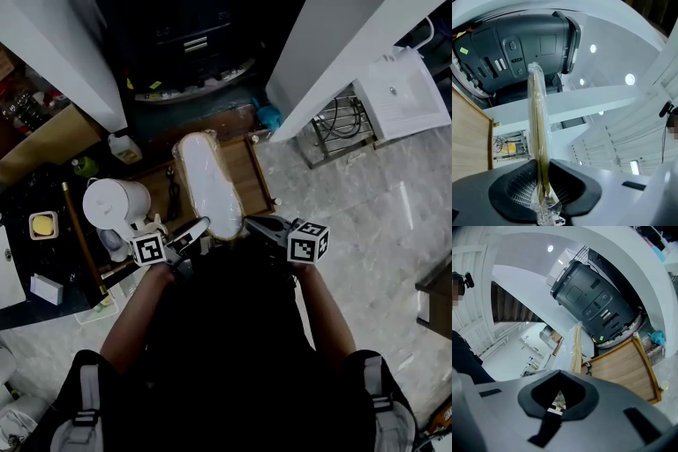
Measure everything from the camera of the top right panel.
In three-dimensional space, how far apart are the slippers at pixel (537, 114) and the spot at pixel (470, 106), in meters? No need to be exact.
0.30 m
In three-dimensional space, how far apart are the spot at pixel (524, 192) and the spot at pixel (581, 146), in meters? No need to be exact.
4.29 m
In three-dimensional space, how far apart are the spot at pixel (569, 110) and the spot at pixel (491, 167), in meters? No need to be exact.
0.70 m
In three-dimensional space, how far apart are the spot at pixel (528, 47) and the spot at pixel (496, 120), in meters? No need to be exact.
0.64 m
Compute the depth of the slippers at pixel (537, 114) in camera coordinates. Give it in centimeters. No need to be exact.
11 cm
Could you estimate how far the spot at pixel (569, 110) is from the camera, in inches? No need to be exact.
31 in
